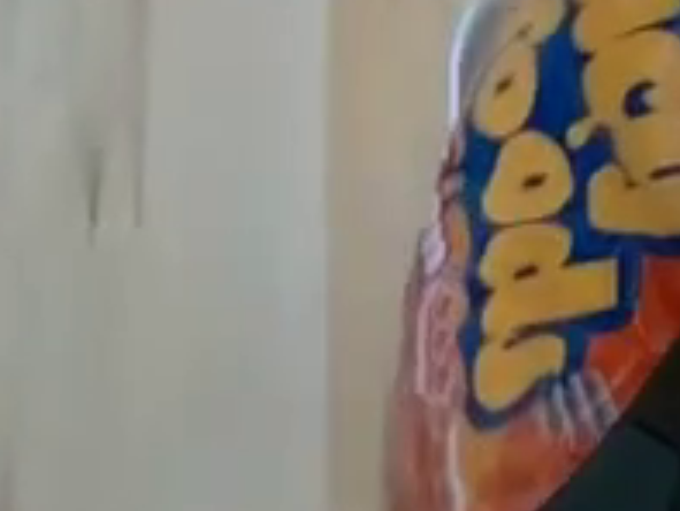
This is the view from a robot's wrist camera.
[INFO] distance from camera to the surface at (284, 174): 11.4 inches
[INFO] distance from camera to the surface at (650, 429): 2.8 inches
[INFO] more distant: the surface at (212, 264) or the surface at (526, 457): The surface at (212, 264)
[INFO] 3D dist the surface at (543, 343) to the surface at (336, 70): 7.2 inches
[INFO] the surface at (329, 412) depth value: 11.1 inches
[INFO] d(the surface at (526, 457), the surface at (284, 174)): 7.1 inches
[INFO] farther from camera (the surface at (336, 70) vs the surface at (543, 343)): The surface at (336, 70)
